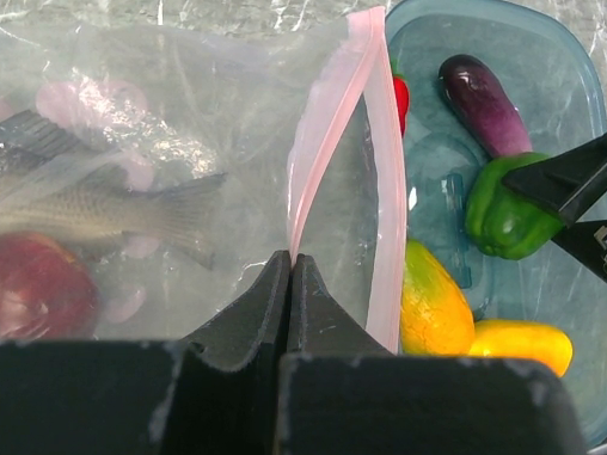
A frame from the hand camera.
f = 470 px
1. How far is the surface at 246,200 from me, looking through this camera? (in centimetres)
35 cm.
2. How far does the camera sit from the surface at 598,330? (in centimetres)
51 cm.
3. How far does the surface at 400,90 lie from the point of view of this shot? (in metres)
0.38 m.
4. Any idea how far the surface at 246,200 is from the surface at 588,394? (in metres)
0.42 m.
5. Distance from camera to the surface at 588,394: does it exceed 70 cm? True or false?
False.
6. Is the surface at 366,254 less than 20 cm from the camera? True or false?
False.
